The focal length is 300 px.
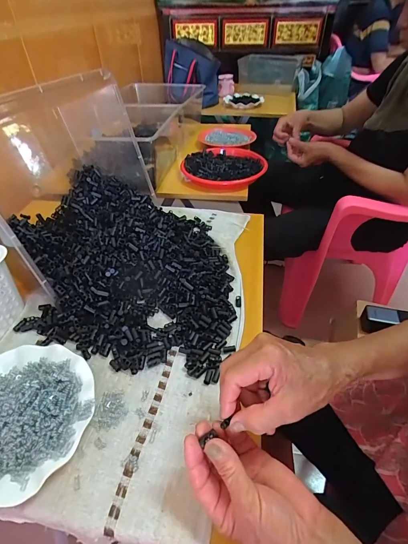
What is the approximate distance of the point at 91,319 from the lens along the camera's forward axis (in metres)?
0.461

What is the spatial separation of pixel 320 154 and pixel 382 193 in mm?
190

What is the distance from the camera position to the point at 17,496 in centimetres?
30.2

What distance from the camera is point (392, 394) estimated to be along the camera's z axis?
1.464ft

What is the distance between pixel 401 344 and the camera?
0.336m

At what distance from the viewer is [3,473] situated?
324mm

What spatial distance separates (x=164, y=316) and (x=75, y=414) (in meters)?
0.183

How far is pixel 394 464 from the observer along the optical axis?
0.354 m

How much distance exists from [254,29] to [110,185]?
1655 millimetres

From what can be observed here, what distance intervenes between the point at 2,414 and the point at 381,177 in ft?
2.945

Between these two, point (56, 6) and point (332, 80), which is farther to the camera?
point (332, 80)

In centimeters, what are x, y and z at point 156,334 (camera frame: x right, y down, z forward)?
(-7.2, 9.6, 46.2)

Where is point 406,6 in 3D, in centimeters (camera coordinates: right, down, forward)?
(43.7, -57.2, 65.1)

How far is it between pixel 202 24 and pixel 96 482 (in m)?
2.057

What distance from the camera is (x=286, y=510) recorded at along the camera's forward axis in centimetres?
25.6

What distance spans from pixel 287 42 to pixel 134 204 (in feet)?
6.281

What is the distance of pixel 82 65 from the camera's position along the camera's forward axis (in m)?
1.106

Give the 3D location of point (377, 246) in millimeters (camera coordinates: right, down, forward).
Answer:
(501, -74, 875)

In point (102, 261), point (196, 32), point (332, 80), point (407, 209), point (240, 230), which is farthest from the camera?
point (196, 32)

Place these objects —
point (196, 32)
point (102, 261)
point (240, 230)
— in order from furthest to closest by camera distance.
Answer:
point (196, 32) → point (240, 230) → point (102, 261)

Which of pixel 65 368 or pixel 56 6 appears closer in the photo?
pixel 65 368

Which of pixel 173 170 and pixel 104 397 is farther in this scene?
pixel 173 170

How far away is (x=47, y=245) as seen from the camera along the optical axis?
526mm
